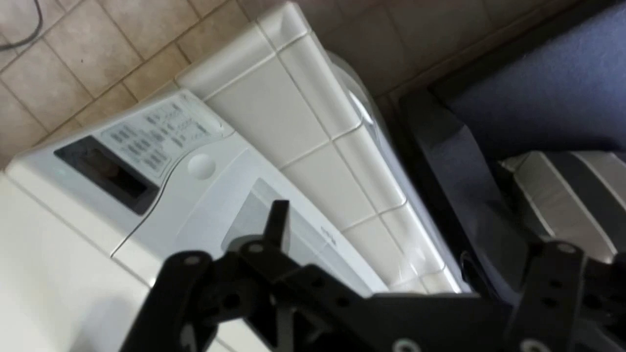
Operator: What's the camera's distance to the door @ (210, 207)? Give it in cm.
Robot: 38.2 cm
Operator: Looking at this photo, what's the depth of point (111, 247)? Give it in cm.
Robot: 28.4 cm
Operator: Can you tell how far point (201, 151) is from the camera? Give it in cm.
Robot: 43.6 cm
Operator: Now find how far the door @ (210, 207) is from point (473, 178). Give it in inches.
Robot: 27.7 in
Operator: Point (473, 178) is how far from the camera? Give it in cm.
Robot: 87.9 cm
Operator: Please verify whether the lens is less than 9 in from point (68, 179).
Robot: no
